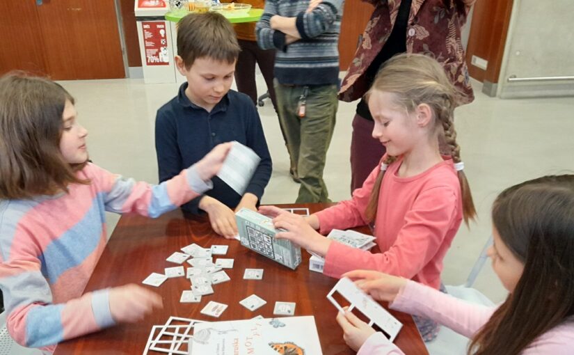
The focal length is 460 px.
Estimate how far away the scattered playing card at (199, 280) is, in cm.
117.1
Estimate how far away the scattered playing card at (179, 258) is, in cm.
126.0
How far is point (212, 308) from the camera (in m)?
1.072
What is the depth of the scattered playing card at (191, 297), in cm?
111.1
